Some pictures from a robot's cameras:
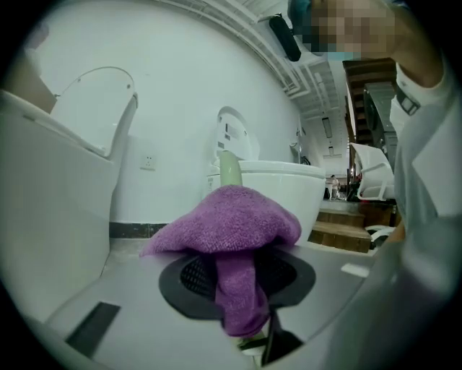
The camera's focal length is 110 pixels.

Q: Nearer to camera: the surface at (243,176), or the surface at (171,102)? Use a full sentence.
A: Of the surface at (243,176) and the surface at (171,102), the lower depth value goes to the surface at (243,176).
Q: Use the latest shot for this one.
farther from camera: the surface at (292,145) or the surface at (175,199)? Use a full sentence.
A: Between the surface at (292,145) and the surface at (175,199), the more distant from the lens is the surface at (292,145).
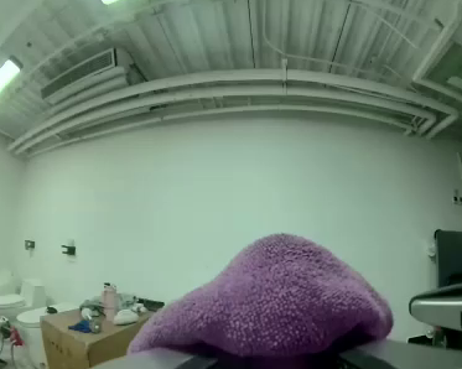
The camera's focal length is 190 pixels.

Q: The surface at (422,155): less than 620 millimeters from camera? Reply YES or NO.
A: NO
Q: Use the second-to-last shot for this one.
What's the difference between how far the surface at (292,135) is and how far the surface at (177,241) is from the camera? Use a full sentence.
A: The surface at (292,135) is more remote from the camera than the surface at (177,241) by 1722 millimeters.
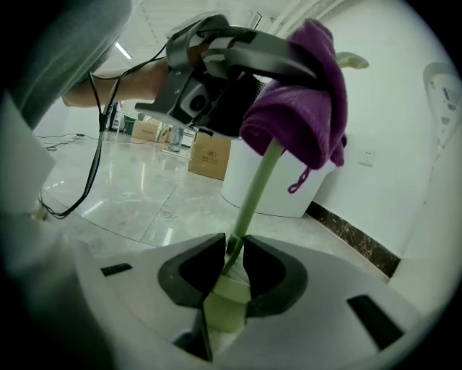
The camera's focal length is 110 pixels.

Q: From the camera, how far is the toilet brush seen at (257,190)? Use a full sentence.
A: The toilet brush seen at (257,190) has a depth from the camera of 78 millimeters.
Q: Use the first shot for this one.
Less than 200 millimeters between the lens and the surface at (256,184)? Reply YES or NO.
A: NO
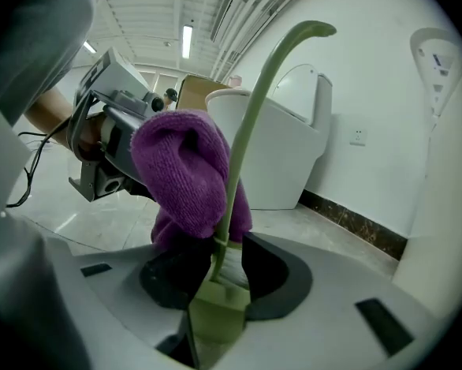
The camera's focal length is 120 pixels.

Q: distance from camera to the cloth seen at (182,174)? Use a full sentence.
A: The distance from the camera to the cloth seen at (182,174) comes out to 51 millimeters.
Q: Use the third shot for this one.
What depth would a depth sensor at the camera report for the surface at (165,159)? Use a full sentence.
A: The surface at (165,159) has a depth from the camera of 834 millimeters.
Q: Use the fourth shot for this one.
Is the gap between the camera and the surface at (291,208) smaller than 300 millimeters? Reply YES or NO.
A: NO
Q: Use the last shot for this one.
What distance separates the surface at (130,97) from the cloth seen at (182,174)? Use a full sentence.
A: A straight line from the surface at (130,97) to the cloth seen at (182,174) would be 109 millimeters long.
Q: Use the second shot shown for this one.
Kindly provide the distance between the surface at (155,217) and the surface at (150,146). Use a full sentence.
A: From the surface at (155,217) to the surface at (150,146) it is 771 millimeters.
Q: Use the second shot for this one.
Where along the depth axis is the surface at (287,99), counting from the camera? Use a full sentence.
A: Looking through the camera, the surface at (287,99) is about 1698 millimeters away.
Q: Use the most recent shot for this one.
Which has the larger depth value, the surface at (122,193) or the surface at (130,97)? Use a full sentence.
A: From the camera's viewpoint, the farther of the surface at (122,193) and the surface at (130,97) is the surface at (122,193).
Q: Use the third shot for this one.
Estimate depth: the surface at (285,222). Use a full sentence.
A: The depth of the surface at (285,222) is 455 millimeters.
